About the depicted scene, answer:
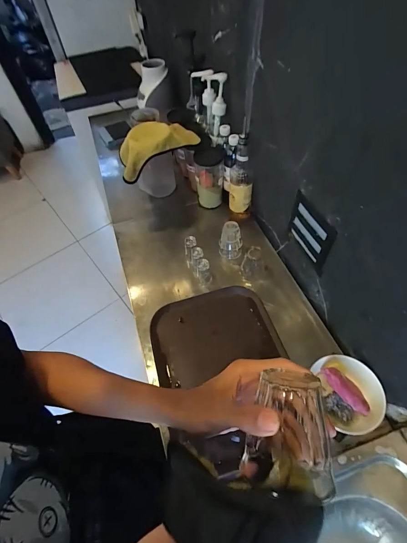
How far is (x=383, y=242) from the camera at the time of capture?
1.604 ft

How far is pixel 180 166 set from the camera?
120.9 cm

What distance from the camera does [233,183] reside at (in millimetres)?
924

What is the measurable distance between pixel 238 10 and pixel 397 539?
1.152 metres

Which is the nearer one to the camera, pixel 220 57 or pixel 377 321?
pixel 377 321

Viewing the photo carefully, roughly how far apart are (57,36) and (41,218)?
1.206 m

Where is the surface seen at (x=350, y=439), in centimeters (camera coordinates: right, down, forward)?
(30.0, 34.3, 59.5)

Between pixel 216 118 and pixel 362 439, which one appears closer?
pixel 362 439

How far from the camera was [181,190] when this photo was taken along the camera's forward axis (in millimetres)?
1120

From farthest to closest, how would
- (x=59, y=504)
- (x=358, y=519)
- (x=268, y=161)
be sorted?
(x=268, y=161), (x=358, y=519), (x=59, y=504)

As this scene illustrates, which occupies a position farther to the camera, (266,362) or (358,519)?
(358,519)

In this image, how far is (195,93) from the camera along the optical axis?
0.991 metres

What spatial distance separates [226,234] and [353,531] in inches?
28.63

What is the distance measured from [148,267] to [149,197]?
32.5 centimetres

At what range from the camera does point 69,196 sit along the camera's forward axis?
7.381ft

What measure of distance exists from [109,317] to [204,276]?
1068 mm

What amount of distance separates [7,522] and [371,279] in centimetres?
58.5

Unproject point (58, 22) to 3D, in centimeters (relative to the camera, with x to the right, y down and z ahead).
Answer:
(-82.9, -142.5, 166.8)

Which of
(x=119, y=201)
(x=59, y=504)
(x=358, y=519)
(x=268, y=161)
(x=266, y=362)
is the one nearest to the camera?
(x=266, y=362)

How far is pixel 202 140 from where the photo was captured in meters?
0.953

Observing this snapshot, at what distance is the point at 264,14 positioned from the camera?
0.639m

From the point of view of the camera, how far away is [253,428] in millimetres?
233

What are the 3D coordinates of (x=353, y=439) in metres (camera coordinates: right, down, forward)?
(0.304, 0.342, 0.593)
